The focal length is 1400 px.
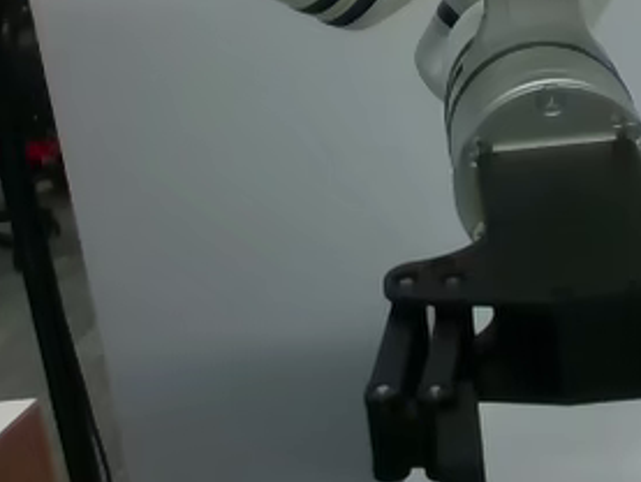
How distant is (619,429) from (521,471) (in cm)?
5.4

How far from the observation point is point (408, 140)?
0.81 m

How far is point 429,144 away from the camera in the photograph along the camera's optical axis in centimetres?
81.3

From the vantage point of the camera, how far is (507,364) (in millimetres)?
330

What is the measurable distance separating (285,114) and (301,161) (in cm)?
2.9

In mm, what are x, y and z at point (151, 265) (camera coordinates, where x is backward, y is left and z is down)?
(-861, 101, 14)

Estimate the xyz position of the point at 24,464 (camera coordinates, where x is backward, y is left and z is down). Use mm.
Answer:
(-726, 145, 109)

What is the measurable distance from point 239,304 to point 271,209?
0.06m

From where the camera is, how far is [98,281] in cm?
86.8

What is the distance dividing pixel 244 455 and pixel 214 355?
0.07 meters

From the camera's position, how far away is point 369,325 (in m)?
0.85

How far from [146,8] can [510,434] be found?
329 mm

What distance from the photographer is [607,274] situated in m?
0.32

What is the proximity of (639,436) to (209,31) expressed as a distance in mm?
344

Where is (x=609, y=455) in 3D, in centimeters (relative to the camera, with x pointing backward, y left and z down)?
(-63.1, -13.0, 9.6)

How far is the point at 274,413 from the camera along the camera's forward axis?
0.88m

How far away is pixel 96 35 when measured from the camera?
82.3 cm

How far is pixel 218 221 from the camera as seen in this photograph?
84.7 centimetres
